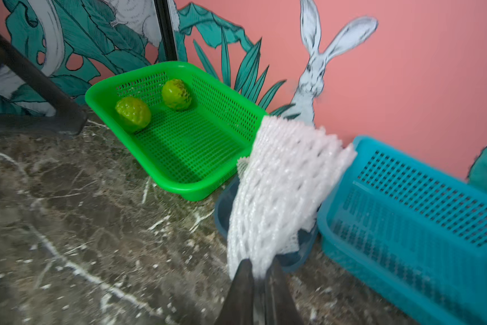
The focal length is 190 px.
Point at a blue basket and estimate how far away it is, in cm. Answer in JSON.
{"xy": [428, 239], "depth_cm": 39.2}
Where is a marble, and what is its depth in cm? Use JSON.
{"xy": [105, 251], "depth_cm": 30.8}
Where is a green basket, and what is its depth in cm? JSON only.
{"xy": [191, 144], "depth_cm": 46.6}
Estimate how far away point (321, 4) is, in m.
0.380
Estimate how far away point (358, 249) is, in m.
0.361
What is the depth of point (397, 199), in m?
0.424
